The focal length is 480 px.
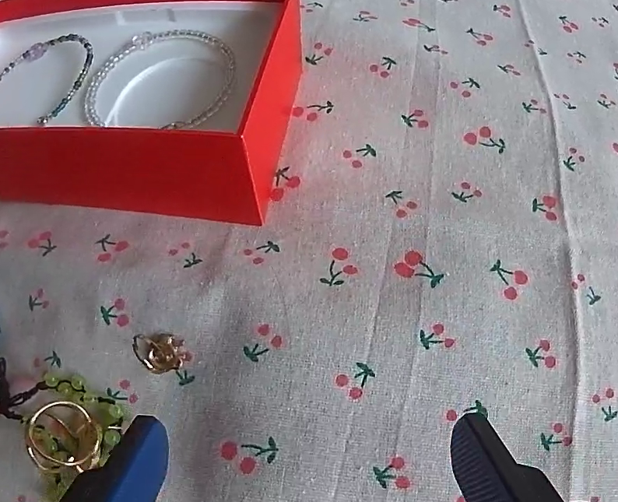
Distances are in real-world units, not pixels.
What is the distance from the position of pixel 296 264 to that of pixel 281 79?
0.074 meters

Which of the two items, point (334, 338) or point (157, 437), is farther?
point (334, 338)

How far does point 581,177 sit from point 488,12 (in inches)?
5.08

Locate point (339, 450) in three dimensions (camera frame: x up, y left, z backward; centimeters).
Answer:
(-6.4, -1.0, -14.5)

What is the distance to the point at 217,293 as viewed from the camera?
0.171 meters

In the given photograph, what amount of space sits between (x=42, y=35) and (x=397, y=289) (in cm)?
21.1

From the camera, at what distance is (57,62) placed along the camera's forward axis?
192 millimetres

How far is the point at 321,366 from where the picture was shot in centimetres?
15.7

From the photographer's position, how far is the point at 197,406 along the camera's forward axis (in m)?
0.155

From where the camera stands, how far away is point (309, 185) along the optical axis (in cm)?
19.7

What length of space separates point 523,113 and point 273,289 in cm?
14.5

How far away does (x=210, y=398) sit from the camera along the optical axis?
156mm

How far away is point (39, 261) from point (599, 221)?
0.242 m

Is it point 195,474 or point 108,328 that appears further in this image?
point 108,328

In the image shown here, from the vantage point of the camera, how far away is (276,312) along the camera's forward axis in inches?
6.55

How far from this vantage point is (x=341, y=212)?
0.189 m

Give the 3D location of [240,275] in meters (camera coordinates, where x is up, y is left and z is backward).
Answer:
(-0.009, 0.025, -0.175)

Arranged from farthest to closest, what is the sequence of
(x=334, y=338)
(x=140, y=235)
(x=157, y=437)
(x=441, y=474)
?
(x=140, y=235) > (x=334, y=338) > (x=441, y=474) > (x=157, y=437)

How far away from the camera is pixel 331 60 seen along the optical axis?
227mm

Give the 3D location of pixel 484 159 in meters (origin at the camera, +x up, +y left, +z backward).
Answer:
(0.042, -0.077, -0.201)

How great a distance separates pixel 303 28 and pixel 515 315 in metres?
0.174

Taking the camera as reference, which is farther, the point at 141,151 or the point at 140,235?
the point at 140,235

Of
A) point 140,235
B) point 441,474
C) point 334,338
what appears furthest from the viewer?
point 140,235
